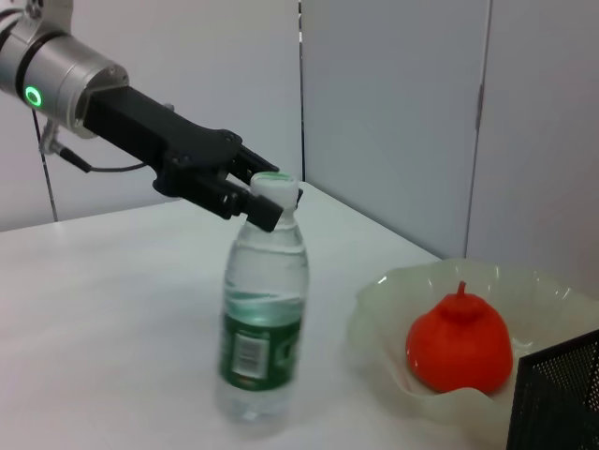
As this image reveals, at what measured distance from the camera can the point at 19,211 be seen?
80.2 centimetres

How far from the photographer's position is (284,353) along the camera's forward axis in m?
0.398

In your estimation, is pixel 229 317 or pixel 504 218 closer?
pixel 229 317

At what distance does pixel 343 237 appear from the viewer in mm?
763

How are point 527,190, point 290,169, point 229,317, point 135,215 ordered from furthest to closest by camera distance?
1. point 290,169
2. point 135,215
3. point 527,190
4. point 229,317

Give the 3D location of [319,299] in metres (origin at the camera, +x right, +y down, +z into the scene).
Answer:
(0.015, 0.079, 0.613)

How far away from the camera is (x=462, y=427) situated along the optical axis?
16.96 inches

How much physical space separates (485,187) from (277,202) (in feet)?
1.044

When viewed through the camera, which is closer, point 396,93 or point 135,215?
point 396,93

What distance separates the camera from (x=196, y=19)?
0.822 metres

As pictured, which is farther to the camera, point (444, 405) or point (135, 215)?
point (135, 215)

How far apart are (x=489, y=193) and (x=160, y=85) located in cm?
49.6

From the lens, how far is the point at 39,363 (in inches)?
20.15

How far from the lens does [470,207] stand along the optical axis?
2.101 ft

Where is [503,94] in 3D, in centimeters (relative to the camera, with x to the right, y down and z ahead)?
(19.5, -13.0, 56.3)

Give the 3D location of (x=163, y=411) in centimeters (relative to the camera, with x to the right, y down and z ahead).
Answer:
(-11.3, 14.6, 45.3)

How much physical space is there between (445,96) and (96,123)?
1.315 ft

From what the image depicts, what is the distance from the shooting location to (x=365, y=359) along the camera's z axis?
1.685 feet

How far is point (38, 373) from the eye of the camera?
499 millimetres

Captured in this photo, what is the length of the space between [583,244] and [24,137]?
0.692 meters

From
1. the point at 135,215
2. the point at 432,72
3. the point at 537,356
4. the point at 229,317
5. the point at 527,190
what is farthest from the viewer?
the point at 135,215

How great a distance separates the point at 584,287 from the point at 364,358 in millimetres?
211

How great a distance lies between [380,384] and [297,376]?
0.072 m
